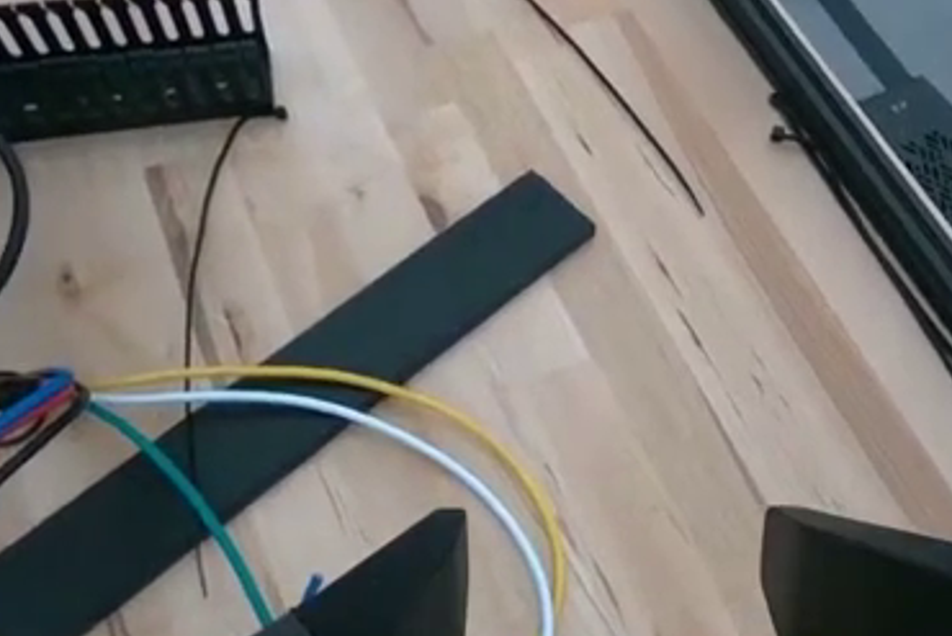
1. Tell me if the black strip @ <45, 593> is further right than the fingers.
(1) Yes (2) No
2
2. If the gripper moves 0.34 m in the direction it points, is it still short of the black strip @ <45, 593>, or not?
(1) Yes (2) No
2
